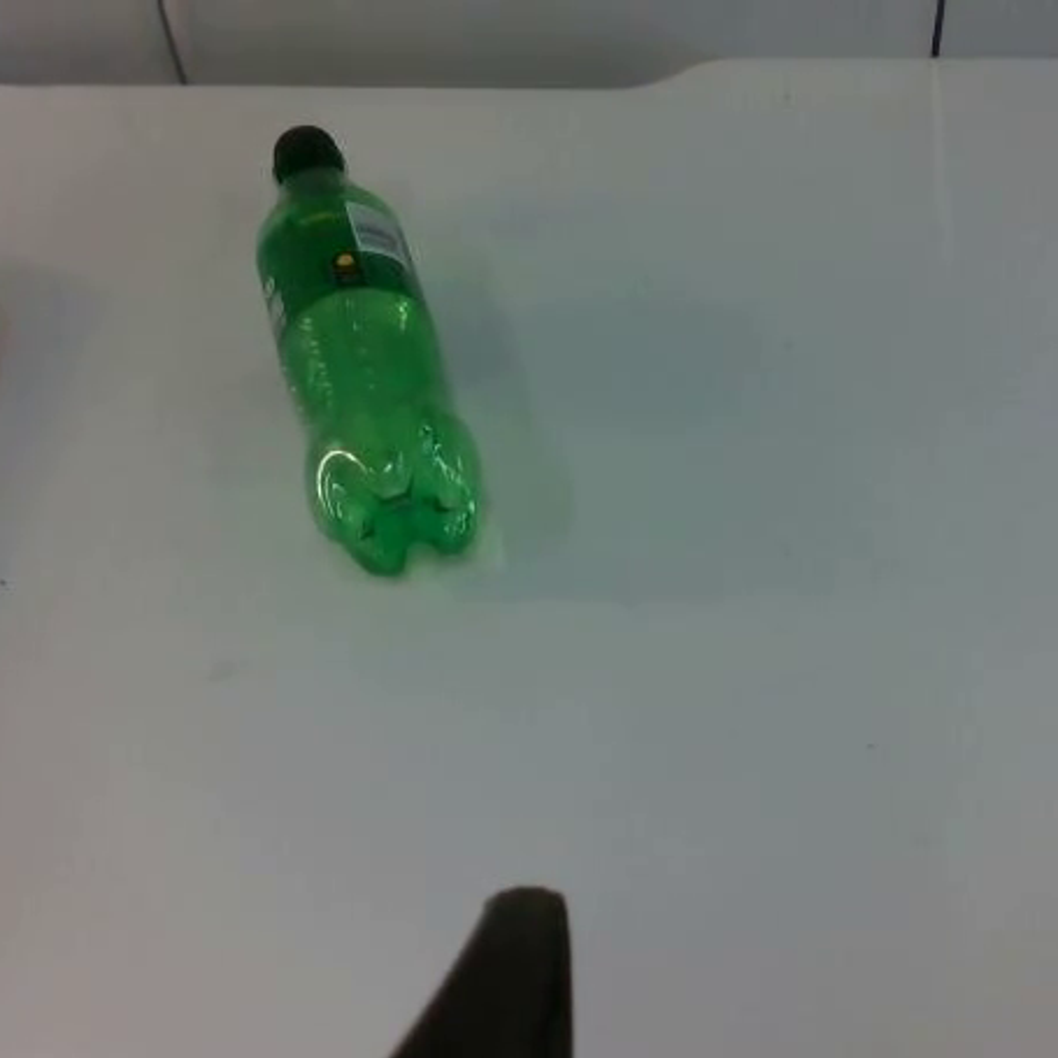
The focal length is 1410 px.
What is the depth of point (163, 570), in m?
0.523
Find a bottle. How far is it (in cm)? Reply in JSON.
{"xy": [391, 459], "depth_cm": 48.2}
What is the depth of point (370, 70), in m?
0.763
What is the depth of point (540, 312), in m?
0.609
